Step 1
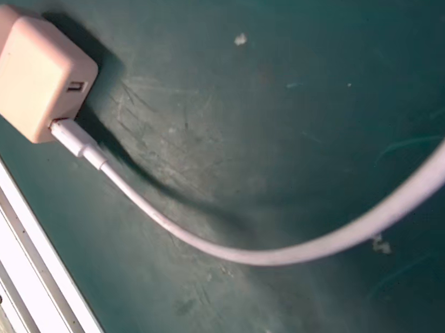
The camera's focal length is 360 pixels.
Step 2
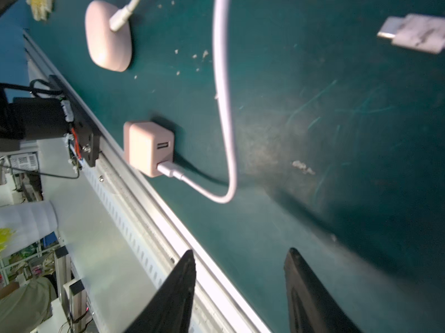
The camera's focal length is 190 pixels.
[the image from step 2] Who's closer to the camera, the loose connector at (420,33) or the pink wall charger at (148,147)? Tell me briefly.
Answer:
The loose connector is closer.
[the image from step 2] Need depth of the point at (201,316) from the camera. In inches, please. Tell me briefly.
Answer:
Roughly 8.6in.
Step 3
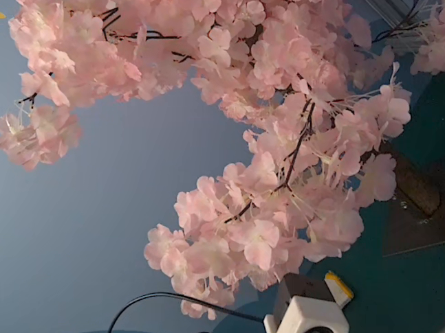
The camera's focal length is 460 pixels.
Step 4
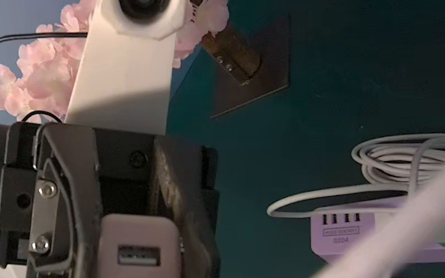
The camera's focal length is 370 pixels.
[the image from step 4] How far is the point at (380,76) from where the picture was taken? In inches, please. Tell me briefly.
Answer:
Its depth is about 20.7in.
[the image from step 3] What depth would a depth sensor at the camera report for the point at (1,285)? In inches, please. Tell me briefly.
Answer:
That's 30.5in.
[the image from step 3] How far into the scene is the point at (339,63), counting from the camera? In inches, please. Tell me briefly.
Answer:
Looks like 21.0in.
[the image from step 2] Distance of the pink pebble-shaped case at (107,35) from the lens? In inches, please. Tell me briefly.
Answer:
The pink pebble-shaped case at (107,35) sits about 7.1in away.
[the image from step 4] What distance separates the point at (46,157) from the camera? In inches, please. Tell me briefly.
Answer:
Close to 6.0in.
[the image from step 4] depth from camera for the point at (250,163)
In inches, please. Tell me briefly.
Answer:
23.0in.
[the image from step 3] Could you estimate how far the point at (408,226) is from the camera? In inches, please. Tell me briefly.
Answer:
It's about 27.4in away.
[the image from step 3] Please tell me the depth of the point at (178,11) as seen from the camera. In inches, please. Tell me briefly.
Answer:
That's 19.2in.
